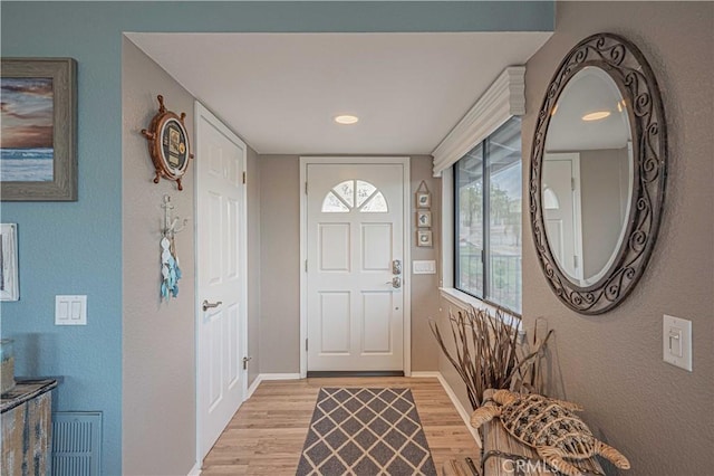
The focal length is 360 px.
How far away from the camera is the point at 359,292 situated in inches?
134

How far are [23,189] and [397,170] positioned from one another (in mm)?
2661

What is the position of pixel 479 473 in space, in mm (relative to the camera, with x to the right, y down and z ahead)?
(444, 854, 1310)

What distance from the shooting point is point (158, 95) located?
1.64 meters

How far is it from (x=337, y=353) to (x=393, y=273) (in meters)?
0.93

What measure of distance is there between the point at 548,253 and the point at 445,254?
1848 mm

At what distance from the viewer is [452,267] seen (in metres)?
3.26

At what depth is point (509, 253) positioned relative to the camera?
2.07 meters

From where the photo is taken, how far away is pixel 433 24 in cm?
141

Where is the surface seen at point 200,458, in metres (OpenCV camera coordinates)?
(-0.89, 1.25, 2.05)

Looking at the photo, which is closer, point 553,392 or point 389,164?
point 553,392

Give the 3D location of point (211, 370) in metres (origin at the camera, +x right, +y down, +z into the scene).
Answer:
(-0.92, 0.84, 2.28)

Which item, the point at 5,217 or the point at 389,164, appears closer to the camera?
the point at 5,217

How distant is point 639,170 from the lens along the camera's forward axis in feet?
3.16

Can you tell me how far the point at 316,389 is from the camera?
313 centimetres

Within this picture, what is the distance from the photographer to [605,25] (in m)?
1.13

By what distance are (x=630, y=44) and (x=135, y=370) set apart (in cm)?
204

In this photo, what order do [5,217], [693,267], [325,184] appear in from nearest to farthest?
[693,267] < [5,217] < [325,184]

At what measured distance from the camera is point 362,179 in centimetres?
340

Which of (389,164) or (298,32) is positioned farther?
(389,164)

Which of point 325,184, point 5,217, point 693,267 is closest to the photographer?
point 693,267

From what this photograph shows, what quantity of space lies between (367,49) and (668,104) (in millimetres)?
1057

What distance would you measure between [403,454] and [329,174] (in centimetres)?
232
